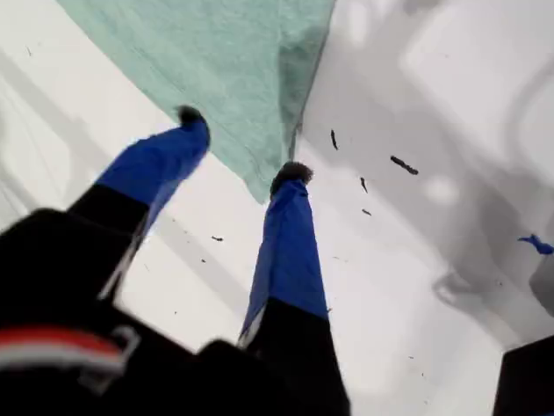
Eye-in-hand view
how far away is the tshirt located at (215, 57) from the camera in this shot
[mm]
241 millimetres

I need to know if the point at (471, 301) is closer than 400 millimetres to the camera.
yes

Is the point at (404, 195) nearer the camera than the point at (407, 40), or is it the reverse?
the point at (407, 40)

what depth is the point at (491, 42) at
[mm]
172 millimetres

Of the two, the point at (66, 45) and the point at (481, 40), which is closest to the camera?
the point at (481, 40)

